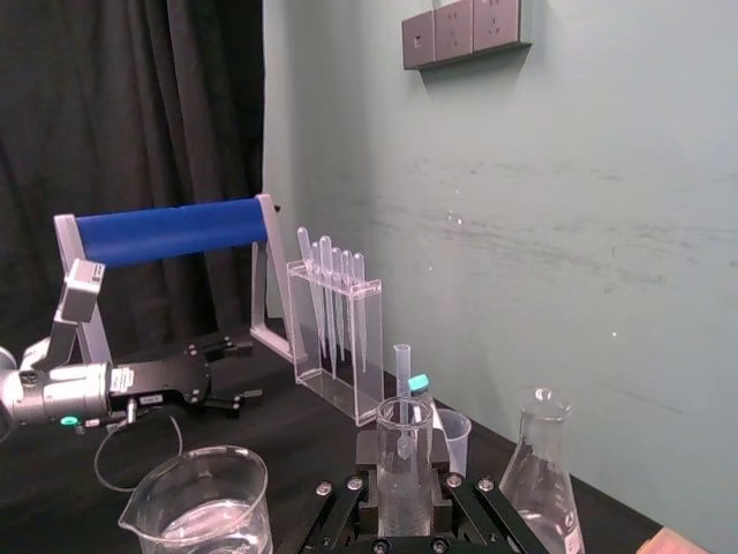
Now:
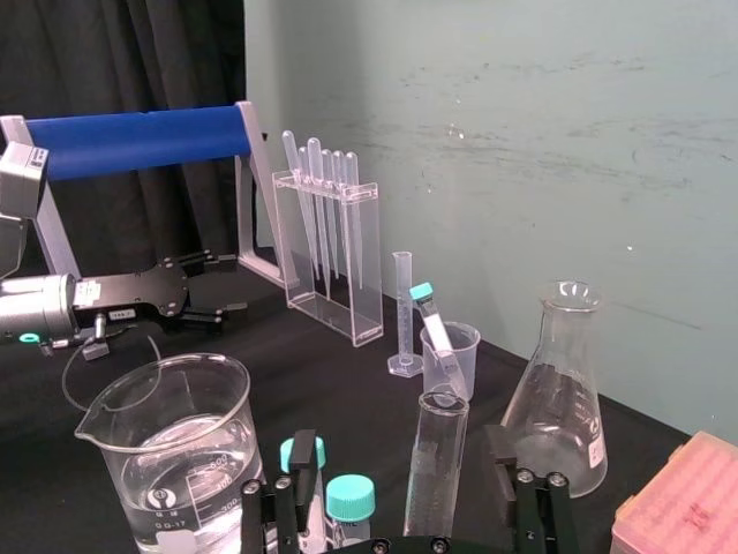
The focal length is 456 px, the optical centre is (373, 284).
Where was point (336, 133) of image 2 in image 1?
[344, 209]
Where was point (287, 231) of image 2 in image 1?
[298, 313]
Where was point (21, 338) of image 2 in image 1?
[62, 421]
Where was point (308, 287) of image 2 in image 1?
[315, 363]
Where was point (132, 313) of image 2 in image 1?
[159, 398]
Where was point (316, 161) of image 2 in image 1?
[327, 256]
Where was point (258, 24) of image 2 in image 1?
[276, 108]
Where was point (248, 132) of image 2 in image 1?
[266, 223]
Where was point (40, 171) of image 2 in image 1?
[99, 285]
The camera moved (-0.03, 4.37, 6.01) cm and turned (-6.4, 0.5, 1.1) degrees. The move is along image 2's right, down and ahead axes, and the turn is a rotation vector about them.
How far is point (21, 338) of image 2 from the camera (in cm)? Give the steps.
Match in image 1: (62, 421)
Lens distortion: small
Without the rotation = (62, 421) rotated by (6.4, -0.5, -1.1) degrees = (67, 373)
Parallax in x = 67 - 21 = 46 px
Pixels from centre = 67 - 373 = -306 px
Depth = (focal length * move right - pixels from centre * move ahead) / parallax = (456 * (-0.03) - (-306) * 6.01) / 46 = (-13.68 - (-1839.06)) / 46 = 1825.38 / 46 = 39.7 cm
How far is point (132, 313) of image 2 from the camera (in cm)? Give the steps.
Match in image 1: (159, 398)
Lens distortion: small
Without the rotation = (159, 398) rotated by (6.4, -0.5, -1.1) degrees = (161, 350)
Parallax in y = 350 - 313 = 37 px
Pixels from centre = 350 - 284 = 66 px
Depth = (focal length * move down - pixels from centre * move ahead) / parallax = (456 * 4.37 - 66 * 6.01) / 37 = (1992.72 - 396.66) / 37 = 1596.06 / 37 = 43.1 cm
